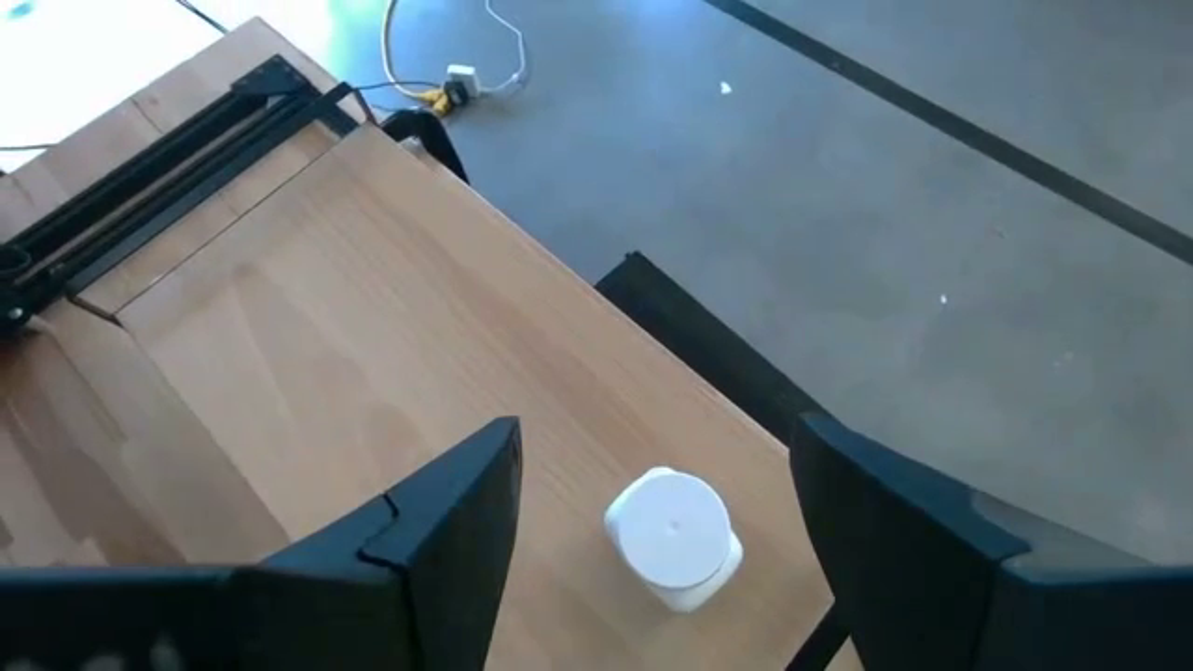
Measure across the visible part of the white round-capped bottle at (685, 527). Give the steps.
Real span ≈ 3.9 cm
Opposite edges: (634, 573), (719, 497)
Apparent span = sqrt((719 - 634)^2 + (573 - 497)^2) = 114 px
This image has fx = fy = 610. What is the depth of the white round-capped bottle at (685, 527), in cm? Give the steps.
Depth = focal length * real span / apparent span = 610 * 3.9 / 114 = 20.9 cm
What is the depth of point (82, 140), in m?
0.62
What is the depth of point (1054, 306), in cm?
137.0
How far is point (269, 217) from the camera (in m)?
0.38
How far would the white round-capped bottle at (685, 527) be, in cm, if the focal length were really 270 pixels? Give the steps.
Depth = focal length * real span / apparent span = 270 * 3.9 / 114 = 9.2 cm
